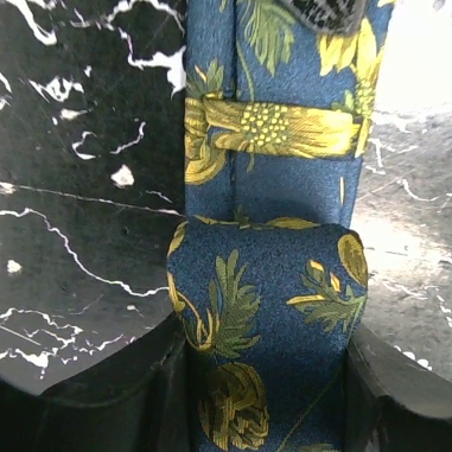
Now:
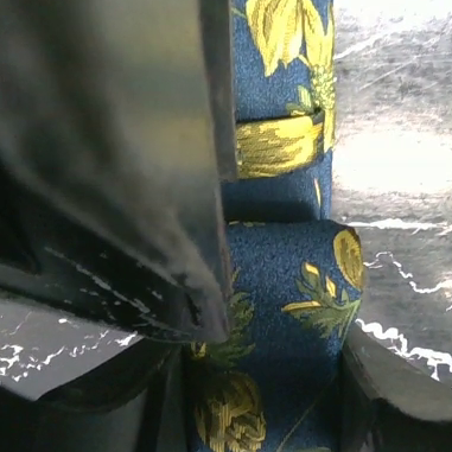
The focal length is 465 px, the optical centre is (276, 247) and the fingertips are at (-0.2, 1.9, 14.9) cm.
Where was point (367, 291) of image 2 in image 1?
[409, 320]
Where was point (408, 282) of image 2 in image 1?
[445, 317]
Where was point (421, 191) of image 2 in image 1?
out of view
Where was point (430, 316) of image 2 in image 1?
out of view
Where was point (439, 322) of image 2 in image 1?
out of view
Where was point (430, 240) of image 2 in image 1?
out of view
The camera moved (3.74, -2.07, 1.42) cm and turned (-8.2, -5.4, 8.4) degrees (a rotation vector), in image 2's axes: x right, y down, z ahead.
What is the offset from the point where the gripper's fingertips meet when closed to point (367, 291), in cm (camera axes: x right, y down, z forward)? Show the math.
In image 1: (409, 320)
Lens distortion: small
Corrected for the turn = (409, 320) rotated by (8.2, 5.4, -8.4) degrees = (461, 230)
Shift in x = 461 - 367 = 94 px
Pixels from centre = 461 - 276 = 185 px
Depth = (focal length * move right - pixels from centre * move ahead) / shift = (465 * 3.74 - 185 * 1.42) / 94 = (1739.1 - 262.7) / 94 = 1476.4 / 94 = 15.7 cm
Right of the camera = (x - centre x) * depth / focal length = (367 - 276) * 15.7 / 465 = 3.1 cm
Down from the camera = (y - centre y) * depth / focal length = (291 - 247) * 15.7 / 465 = 1.5 cm
Offset = (right, down, depth) - fingertips = (3.1, 1.5, 15.7) - (-0.2, 1.9, 14.9) = (3.3, -0.4, 0.8) cm
If I closed now, would that point be between the fingertips? maybe
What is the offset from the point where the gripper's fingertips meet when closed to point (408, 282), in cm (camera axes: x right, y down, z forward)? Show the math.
In image 1: (445, 317)
Lens distortion: small
Corrected for the turn = (445, 317) rotated by (8.2, 5.4, -8.4) degrees = (499, 222)
Shift in x = 499 - 408 = 91 px
Pixels from centre = 499 - 276 = 223 px
Depth = (focal length * move right - pixels from centre * move ahead) / shift = (465 * 3.74 - 223 * 1.42) / 91 = (1739.1 - 316.66) / 91 = 1422.44 / 91 = 15.6 cm
Right of the camera = (x - centre x) * depth / focal length = (408 - 276) * 15.6 / 465 = 4.4 cm
Down from the camera = (y - centre y) * depth / focal length = (282 - 247) * 15.6 / 465 = 1.2 cm
Offset = (right, down, depth) - fingertips = (4.4, 1.2, 15.6) - (-0.2, 1.9, 14.9) = (4.6, -0.7, 0.7) cm
If I closed now, would that point be between the fingertips? maybe
